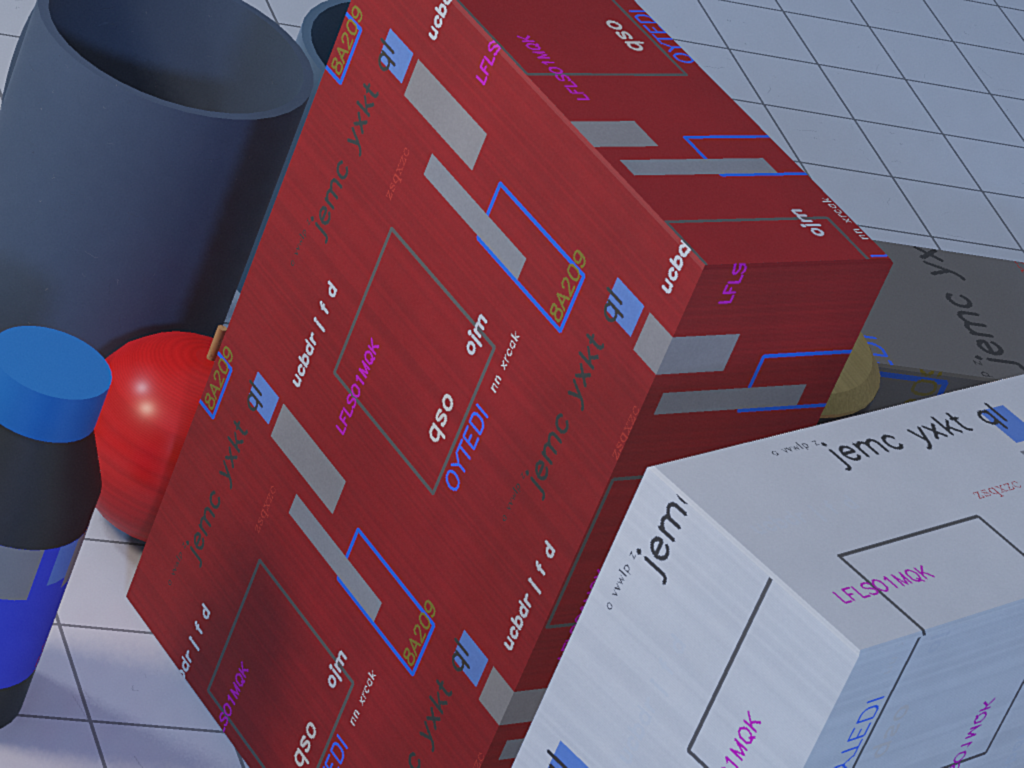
Does pixel (921, 314) appear closer to the camera than pixel (997, 124) in this picture? Answer yes or no.
Answer: Yes
Estimate the camera's range to the mug at pixel (138, 168).
Answer: 1.069 m
What distance separates pixel (657, 760) from the camera?
Answer: 0.810 m
Depth to pixel (182, 136), please.
Answer: 1.065 m
what is distance of pixel (194, 395) to the camera
Answer: 1.062 m
the depth at pixel (420, 207)?
Answer: 0.954 m
camera to pixel (0, 67) distance pls
Answer: 1.283 m
